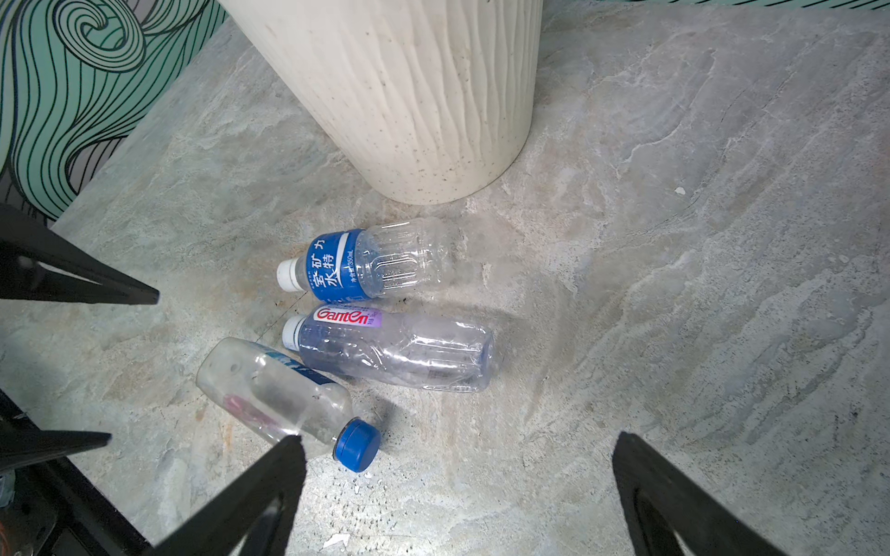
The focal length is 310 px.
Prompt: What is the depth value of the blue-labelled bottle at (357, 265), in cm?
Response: 26.4

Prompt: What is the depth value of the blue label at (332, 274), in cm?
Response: 26.4

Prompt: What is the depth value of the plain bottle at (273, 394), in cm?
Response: 24.6

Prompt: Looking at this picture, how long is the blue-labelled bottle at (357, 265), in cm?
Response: 16.9

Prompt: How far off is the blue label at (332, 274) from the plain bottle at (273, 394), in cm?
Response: 9.8

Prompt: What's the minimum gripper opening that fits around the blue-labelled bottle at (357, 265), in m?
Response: 0.057

